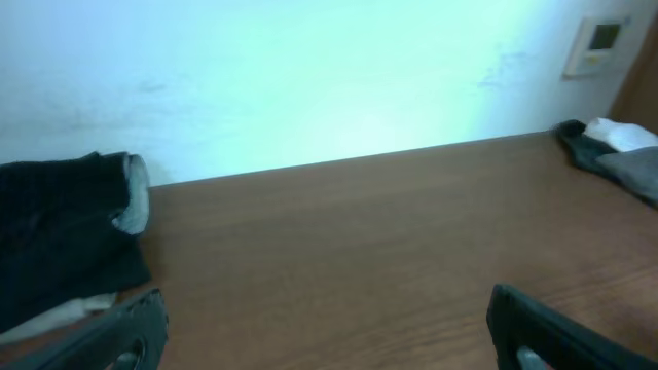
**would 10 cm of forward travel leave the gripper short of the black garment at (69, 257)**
yes

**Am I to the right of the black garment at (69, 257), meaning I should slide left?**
yes

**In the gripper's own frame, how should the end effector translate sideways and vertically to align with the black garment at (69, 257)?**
26.8 cm left and 14.4 cm down

